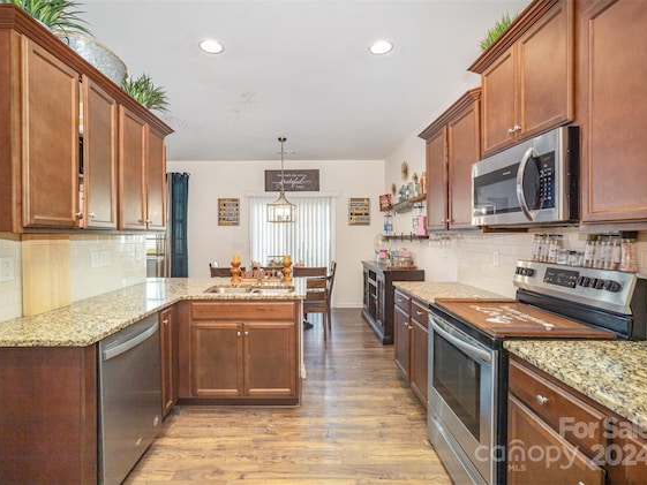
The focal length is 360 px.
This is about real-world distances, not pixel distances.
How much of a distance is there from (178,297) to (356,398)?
157 centimetres

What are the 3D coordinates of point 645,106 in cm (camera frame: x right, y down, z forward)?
(99, -42, 116)

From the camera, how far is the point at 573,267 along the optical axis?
1734 mm

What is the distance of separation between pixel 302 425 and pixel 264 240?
4183 millimetres

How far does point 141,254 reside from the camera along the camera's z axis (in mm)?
3251

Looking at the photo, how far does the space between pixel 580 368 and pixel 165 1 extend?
2660 mm

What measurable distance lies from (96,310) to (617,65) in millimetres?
2594

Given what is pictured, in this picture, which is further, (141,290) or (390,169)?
(390,169)

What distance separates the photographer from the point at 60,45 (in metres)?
1.61

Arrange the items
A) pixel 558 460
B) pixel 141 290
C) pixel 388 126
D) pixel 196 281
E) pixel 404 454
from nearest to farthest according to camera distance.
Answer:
pixel 558 460 < pixel 404 454 < pixel 141 290 < pixel 196 281 < pixel 388 126

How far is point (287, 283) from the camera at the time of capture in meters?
3.10

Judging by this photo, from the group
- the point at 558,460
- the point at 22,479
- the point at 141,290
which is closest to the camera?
the point at 558,460

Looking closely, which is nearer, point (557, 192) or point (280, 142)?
point (557, 192)

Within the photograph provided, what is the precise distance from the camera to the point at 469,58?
2821 mm

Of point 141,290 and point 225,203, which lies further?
point 225,203

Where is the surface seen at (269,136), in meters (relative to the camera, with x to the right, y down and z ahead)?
(-0.73, -1.42, 4.85)

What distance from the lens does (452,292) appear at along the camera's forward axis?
2733mm

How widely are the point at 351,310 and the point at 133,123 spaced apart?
462cm

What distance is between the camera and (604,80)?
131 centimetres

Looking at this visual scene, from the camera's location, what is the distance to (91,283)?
8.10 ft

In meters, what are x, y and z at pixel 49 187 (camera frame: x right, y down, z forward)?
(-1.23, -0.25, 1.58)

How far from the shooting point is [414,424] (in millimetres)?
2496

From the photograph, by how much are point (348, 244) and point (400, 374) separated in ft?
11.1
